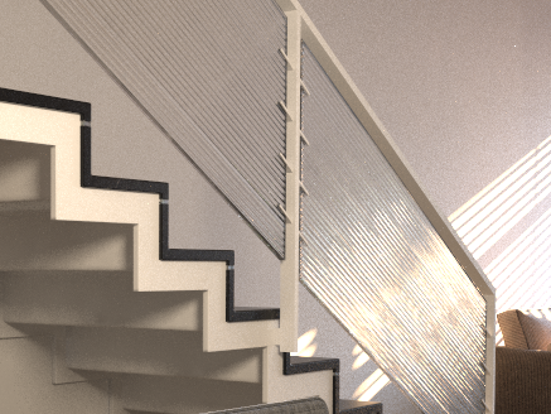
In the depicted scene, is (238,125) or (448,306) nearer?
(238,125)

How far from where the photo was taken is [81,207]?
2.63 meters

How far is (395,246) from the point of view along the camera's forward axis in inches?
151

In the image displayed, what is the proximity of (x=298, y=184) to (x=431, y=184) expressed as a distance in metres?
3.05

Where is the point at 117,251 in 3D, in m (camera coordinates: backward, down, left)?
(-2.90, 0.12, 0.41)

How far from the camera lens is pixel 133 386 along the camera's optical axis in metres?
4.00

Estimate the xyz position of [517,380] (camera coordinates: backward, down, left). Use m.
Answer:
(-6.27, 0.96, -1.34)

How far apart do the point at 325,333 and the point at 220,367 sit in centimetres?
191

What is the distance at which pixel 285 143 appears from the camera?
10.7 ft

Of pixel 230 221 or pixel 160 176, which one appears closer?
pixel 160 176

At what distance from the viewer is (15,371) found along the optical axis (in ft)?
11.9

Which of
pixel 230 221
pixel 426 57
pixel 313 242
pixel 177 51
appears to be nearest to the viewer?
pixel 177 51

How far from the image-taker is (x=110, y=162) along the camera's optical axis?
4.05 m

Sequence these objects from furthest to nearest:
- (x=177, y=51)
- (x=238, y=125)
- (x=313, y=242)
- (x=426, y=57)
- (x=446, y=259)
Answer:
(x=426, y=57) > (x=446, y=259) > (x=313, y=242) > (x=238, y=125) > (x=177, y=51)

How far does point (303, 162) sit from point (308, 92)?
21 cm

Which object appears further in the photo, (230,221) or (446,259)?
(230,221)

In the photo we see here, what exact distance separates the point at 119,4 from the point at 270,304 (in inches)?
95.2

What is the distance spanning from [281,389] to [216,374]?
0.23m

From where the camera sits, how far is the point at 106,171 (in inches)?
159

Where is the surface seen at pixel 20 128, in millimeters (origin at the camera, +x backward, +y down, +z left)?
(-2471, -176, 565)

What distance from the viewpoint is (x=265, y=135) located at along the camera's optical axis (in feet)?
10.5

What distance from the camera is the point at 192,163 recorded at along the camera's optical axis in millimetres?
2924

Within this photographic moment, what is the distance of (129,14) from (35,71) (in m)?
1.13
